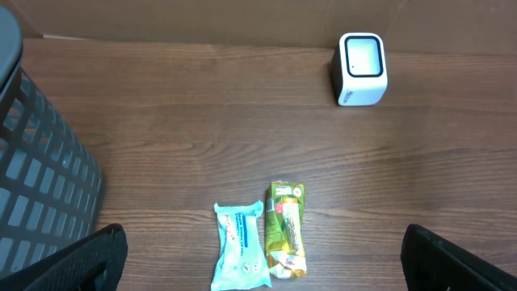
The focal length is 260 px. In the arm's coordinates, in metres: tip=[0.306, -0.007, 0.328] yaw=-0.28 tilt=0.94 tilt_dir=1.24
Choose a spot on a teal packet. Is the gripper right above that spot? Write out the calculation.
Teal packet: at (241, 274)
Going straight down, the gripper lands at: (241, 271)
Gap right in the picture ≈ 0.000 m
Gap up in the picture ≈ -0.004 m
Picture right, in the arm's axes = (cos(yaw), sin(yaw)) = (cos(-0.28), sin(-0.28)) = (0.961, -0.276)
Picture up, in the arm's axes = (-sin(yaw), cos(yaw)) = (0.276, 0.961)
Move = gap right × picture right + gap up × picture up = 0.000 × (0.961, -0.276) + (-0.004) × (0.276, 0.961) = (-0.001, -0.004) m
Goal = tip + move = (0.306, -0.007) + (-0.001, -0.004) = (0.305, -0.011) m
Distance to move = √((-0.001)² + (-0.004)²) = 0.004 m
Lined up (within 0.02 m)? 0.004 < 0.02, so yes
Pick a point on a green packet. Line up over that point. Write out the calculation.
Green packet: at (286, 193)
Going straight down, the gripper lands at: (241, 271)
Gap right in the picture ≈ 0.064 m
Gap up in the picture ≈ 0.108 m
Picture right, in the arm's axes = (cos(yaw), sin(yaw)) = (cos(-0.28), sin(-0.28)) = (0.961, -0.276)
Picture up, in the arm's axes = (-sin(yaw), cos(yaw)) = (0.276, 0.961)
Move = gap right × picture right + gap up × picture up = 0.064 × (0.961, -0.276) + 0.108 × (0.276, 0.961) = (0.091, 0.086) m
Goal = tip + move = (0.306, -0.007) + (0.091, 0.086) = (0.397, 0.079) m
Distance to move = √(0.091² + 0.086²) = 0.125 m
Already lined up (within 0.02 m)? 0.125 ≥ 0.02, so no
